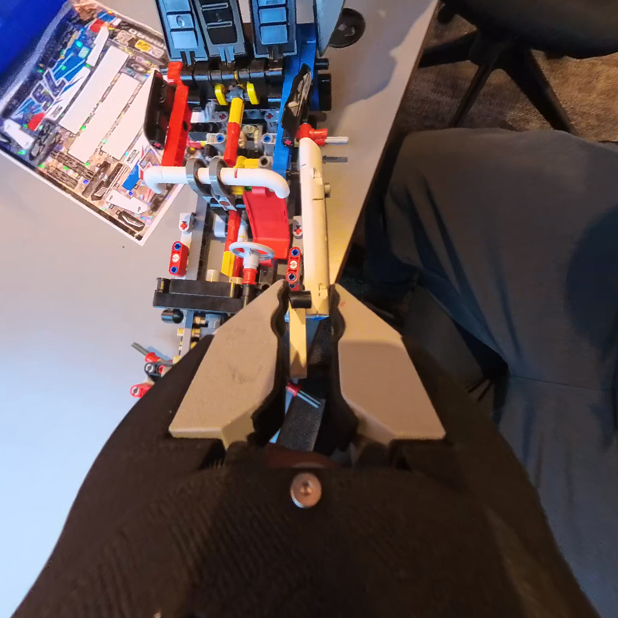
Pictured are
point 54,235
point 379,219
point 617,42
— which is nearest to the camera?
point 54,235

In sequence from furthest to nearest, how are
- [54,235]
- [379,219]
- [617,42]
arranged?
[617,42] > [379,219] > [54,235]

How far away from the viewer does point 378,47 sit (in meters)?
0.199

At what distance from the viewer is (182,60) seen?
15.0 centimetres

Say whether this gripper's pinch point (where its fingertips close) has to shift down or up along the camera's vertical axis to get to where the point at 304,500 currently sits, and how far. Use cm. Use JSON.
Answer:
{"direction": "down", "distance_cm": 5.5}

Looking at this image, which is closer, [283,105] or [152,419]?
[152,419]

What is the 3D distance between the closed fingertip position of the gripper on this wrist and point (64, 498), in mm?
232

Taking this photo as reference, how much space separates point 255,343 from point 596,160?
38.7 centimetres

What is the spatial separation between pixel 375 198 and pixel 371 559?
380mm

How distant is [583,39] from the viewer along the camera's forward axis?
1.465ft

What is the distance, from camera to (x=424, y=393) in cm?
7.3

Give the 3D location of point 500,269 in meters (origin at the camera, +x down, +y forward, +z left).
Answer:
(-0.043, 0.283, -0.209)

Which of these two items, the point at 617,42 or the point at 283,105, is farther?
the point at 617,42

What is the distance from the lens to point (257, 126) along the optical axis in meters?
0.163

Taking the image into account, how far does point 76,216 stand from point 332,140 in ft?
0.695

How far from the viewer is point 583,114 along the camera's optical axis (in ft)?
2.753

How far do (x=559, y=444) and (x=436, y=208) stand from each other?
10.52 inches

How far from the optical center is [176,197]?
203 millimetres

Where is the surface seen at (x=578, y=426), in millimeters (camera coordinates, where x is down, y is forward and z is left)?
(107, 236, -245)

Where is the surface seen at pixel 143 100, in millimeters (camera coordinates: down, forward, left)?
(-174, 216, 139)

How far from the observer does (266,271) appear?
0.166m

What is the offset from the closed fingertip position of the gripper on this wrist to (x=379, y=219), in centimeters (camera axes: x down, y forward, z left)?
(-11.3, 21.8, -10.1)

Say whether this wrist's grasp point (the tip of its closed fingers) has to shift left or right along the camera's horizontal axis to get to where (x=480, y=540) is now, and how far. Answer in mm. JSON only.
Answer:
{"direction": "right", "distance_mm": 29}

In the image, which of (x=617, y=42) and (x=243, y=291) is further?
(x=617, y=42)

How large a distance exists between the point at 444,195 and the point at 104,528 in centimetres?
36.4

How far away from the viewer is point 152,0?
0.228 meters

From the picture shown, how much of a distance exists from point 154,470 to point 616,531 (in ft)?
1.169
